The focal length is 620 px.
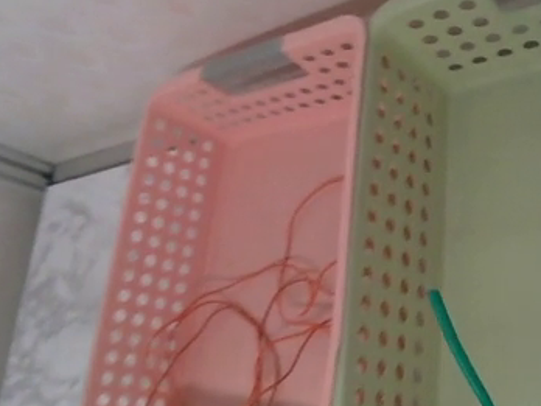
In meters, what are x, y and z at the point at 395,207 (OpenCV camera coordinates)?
(0.067, 0.003, 0.329)

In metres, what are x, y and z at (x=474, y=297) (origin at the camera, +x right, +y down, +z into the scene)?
(0.111, 0.052, 0.333)

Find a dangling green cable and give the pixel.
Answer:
(473,383)

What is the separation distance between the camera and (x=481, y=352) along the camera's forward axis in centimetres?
32.1

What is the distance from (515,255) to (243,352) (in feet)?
0.666

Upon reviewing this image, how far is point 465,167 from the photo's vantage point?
1.181ft

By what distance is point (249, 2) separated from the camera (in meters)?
0.404

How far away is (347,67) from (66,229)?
0.429 meters

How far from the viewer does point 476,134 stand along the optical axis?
36.1 centimetres

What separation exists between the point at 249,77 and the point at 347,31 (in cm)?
9.6

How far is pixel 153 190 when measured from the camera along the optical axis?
0.469m

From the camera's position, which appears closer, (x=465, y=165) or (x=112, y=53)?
(x=465, y=165)

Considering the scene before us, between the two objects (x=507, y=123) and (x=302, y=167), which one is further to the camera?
(x=302, y=167)

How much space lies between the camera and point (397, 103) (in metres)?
0.343

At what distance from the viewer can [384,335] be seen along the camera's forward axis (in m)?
0.310

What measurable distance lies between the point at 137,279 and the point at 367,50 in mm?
238

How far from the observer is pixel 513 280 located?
321mm

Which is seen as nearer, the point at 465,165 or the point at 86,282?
the point at 465,165
